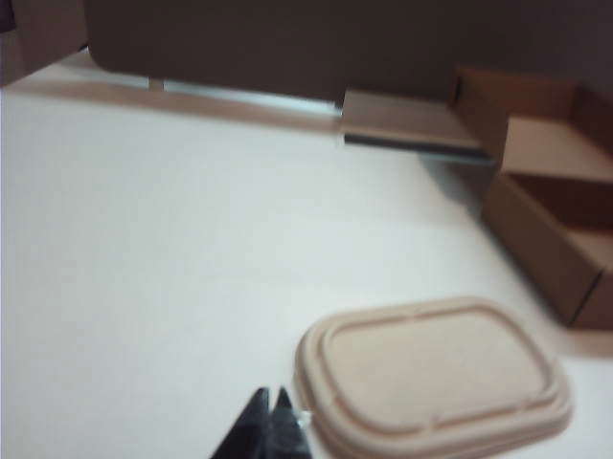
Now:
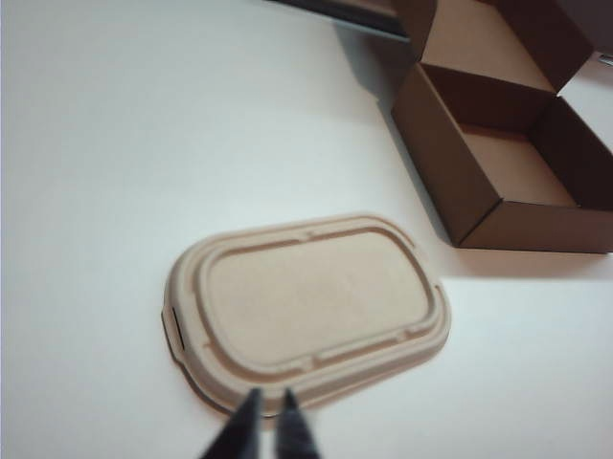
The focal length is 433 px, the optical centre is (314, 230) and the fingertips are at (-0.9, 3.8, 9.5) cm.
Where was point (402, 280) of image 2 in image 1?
[515, 355]
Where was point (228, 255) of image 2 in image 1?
[345, 329]
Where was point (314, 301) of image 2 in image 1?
[428, 369]
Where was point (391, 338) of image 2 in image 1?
[510, 406]
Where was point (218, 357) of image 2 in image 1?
[346, 412]
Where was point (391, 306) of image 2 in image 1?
[506, 378]
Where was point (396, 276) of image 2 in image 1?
[507, 351]
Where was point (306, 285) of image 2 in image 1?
[418, 355]
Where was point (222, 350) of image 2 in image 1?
[349, 406]
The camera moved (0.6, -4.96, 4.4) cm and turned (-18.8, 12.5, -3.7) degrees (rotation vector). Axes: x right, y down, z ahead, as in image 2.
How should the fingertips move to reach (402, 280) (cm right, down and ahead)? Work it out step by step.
In image 1: (515, 355)
Lens distortion: small
Corrected for the turn = (515, 355) rotated by (18.8, -12.5, 3.7) degrees = (400, 214)
Parallax in y = 214 - 280 = -66 px
Pixels from centre = 214 - 230 = -16 px
Depth = (focal length · move down - pixels from centre · move ahead) / parallax = (433 · (-4.96) - (-16) · 4.4) / (-66) = (-2147.68 - (-70.4)) / (-66) = -2077.28 / (-66) = 31.5 cm
Right of the camera = (x - centre x) · depth / focal length = (402 - 314) · 31.5 / 433 = 6.4 cm
Down from the camera = (y - centre y) · depth / focal length = (280 - 230) · 31.5 / 433 = 3.6 cm
Offset = (right, down, depth) - fingertips = (6.4, 3.6, 31.5) - (-0.9, 3.8, 9.5) = (7.3, -0.2, 22.0) cm
Between the fingers? no
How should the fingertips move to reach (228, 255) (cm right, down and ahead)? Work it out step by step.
In image 1: (345, 329)
Lens distortion: small
Corrected for the turn = (345, 329) rotated by (18.8, -12.5, 3.7) degrees = (248, 184)
Parallax in y = 184 - 255 = -71 px
Pixels from centre = 184 - 230 = -46 px
Depth = (focal length · move down - pixels from centre · move ahead) / parallax = (433 · (-4.96) - (-46) · 4.4) / (-71) = (-2147.68 - (-202.4)) / (-71) = -1945.28 / (-71) = 27.4 cm
Right of the camera = (x - centre x) · depth / focal length = (228 - 314) · 27.4 / 433 = -5.4 cm
Down from the camera = (y - centre y) · depth / focal length = (255 - 230) · 27.4 / 433 = 1.6 cm
Offset = (right, down, depth) - fingertips = (-5.4, 1.6, 27.4) - (-0.9, 3.8, 9.5) = (-4.5, -2.2, 17.9) cm
Between the fingers? no
